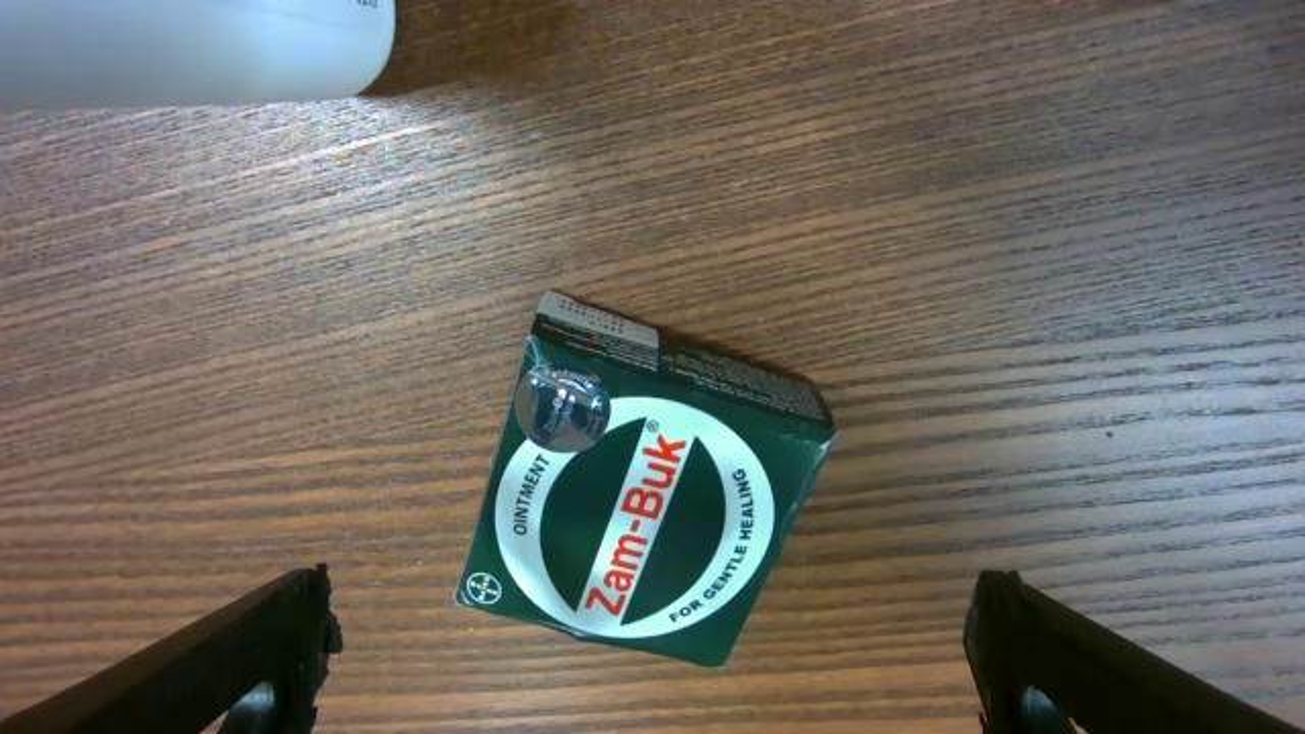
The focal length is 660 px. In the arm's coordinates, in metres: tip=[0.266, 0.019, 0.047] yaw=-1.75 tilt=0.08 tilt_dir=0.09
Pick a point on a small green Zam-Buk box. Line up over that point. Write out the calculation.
Small green Zam-Buk box: pixel (663, 447)
Where the gripper would land: (652, 483)
Error right in the picture ≈ 0.002 m
Error up in the picture ≈ 0.007 m
Picture right, in the arm's axes = (cos(yaw), sin(yaw)) = (cos(-1.75), sin(-1.75)) = (-0.178, -0.984)
Picture up, in the arm's axes = (-sin(yaw), cos(yaw)) = (0.984, -0.178)
Move = error right × picture right + error up × picture up = 0.002 × (-0.178, -0.984) + 0.007 × (0.984, -0.178) = (0.007, -0.003) m
New position = tip + move = (0.266, 0.019) + (0.007, -0.003) = (0.273, 0.016) m
Length of the move = √(0.007² + (-0.003)²) = 0.008 m
Lined up to begin with (within 0.02 m)? 0.008 < 0.02, so yes
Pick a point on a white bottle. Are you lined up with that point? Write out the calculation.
White bottle: pixel (92, 51)
Where the gripper would land: (652, 483)
Error right in the picture ≈ -0.047 m
Error up in the picture ≈ 0.071 m
Picture right, in the arm's axes = (cos(yaw), sin(yaw)) = (cos(-1.75), sin(-1.75)) = (-0.178, -0.984)
Picture up, in the arm's axes = (-sin(yaw), cos(yaw)) = (0.984, -0.178)
Move = error right × picture right + error up × picture up = -0.047 × (-0.178, -0.984) + 0.071 × (0.984, -0.178) = (0.078, 0.034) m
New position = tip + move = (0.266, 0.019) + (0.078, 0.034) = (0.344, 0.053) m
Length of the move = √(0.078² + 0.034²) = 0.085 m
Lined up (within 0.02 m)? 0.085 ≥ 0.02, so no
